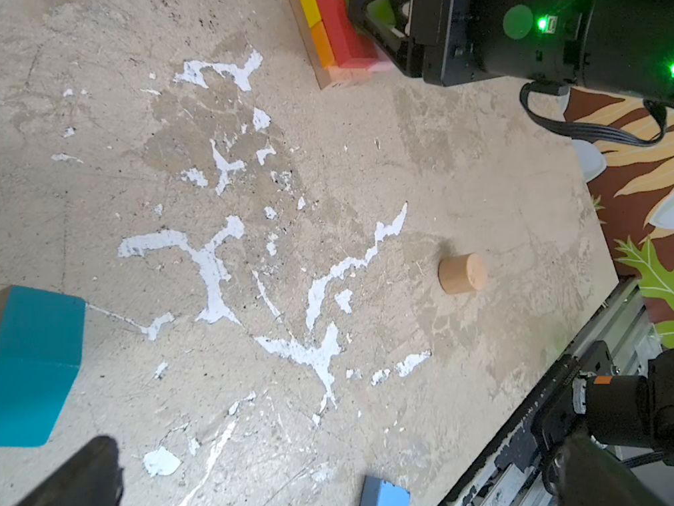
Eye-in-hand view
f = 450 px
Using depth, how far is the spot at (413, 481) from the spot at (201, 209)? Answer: about 22.7 cm
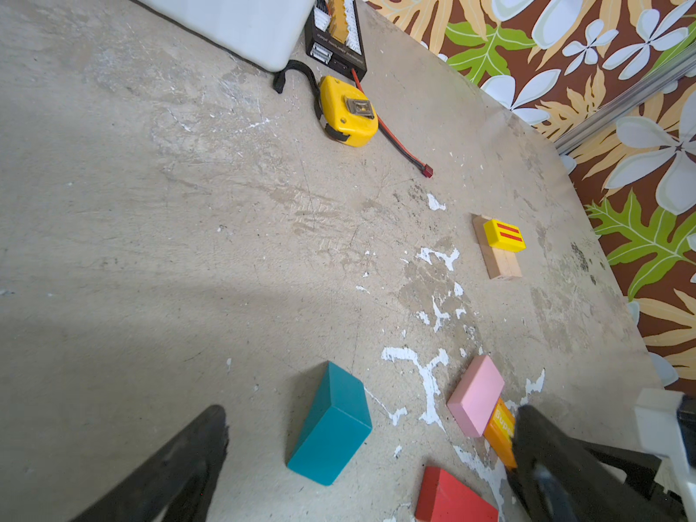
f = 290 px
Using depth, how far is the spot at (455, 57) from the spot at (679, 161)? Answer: about 52.4 cm
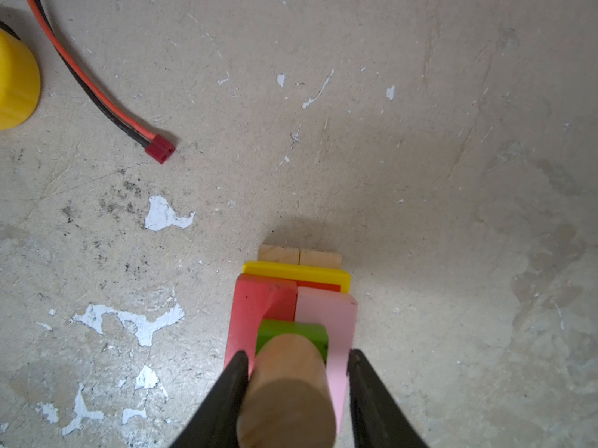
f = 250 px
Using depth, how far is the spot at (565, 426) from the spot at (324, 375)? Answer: about 20.5 cm
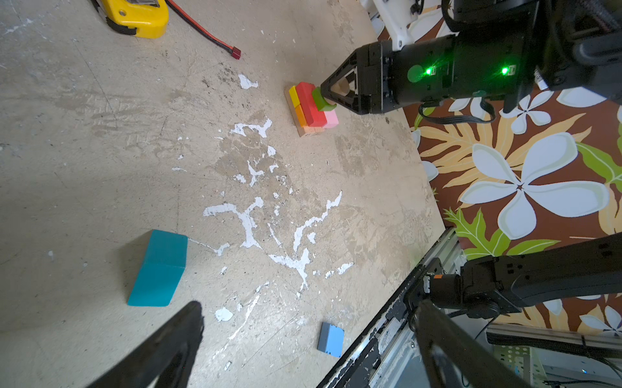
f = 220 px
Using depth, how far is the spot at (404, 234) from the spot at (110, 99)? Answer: about 52.3 cm
